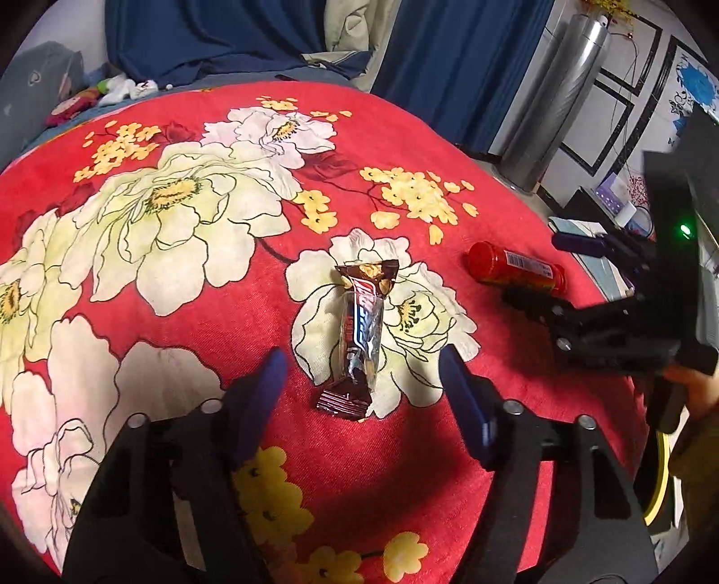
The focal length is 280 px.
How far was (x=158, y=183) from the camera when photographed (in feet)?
0.482

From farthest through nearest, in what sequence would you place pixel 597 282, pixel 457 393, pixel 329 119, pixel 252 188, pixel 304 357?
pixel 597 282, pixel 329 119, pixel 252 188, pixel 304 357, pixel 457 393

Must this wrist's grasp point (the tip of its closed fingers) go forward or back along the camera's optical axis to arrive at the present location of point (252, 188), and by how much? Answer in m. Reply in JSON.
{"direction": "forward", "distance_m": 0.027}

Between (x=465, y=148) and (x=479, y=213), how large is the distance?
2.070 m

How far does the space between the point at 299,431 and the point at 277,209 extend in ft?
0.400

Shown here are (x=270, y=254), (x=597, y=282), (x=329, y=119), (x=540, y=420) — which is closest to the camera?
(x=540, y=420)

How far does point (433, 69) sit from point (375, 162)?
1675mm

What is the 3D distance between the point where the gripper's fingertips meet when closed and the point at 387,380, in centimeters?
1.9

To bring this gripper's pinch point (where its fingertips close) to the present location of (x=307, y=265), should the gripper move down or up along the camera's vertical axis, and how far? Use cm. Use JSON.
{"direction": "up", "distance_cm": 4.5}

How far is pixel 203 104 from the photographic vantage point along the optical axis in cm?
24.9

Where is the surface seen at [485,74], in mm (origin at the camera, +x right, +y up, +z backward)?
(875, 1472, -1357)

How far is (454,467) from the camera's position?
9.8cm

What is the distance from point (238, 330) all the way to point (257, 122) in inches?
9.41

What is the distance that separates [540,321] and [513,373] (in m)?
0.059

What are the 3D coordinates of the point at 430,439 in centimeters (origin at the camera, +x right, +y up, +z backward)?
(3.1, -6.7, -10.5)

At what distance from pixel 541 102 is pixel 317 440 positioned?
96.13 inches

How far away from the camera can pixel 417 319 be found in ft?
0.478

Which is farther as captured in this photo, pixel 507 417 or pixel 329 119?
pixel 329 119

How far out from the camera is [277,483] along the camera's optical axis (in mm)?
79

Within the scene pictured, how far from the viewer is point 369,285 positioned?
0.423ft

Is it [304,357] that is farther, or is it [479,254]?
[479,254]

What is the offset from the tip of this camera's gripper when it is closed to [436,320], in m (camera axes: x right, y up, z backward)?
(0.043, 0.016, -0.019)

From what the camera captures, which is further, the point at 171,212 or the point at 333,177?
the point at 333,177

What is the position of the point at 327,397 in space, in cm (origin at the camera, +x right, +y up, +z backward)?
(-1.2, -4.3, -10.0)

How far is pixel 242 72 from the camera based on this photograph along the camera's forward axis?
0.833 metres

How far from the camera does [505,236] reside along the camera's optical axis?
0.226m

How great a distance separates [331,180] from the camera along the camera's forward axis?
0.679 ft
